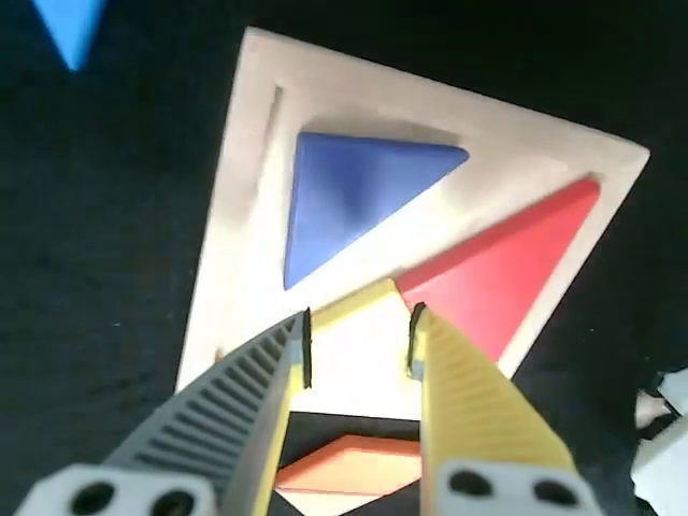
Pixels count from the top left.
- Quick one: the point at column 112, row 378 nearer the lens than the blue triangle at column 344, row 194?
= No.
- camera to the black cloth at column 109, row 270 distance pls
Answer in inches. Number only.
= 6.0
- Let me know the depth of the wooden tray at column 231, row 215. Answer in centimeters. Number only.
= 14.9
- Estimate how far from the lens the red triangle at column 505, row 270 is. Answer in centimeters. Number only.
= 17.3
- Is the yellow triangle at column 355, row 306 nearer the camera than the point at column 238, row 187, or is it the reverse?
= point at column 238, row 187
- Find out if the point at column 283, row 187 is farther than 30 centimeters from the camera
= No.
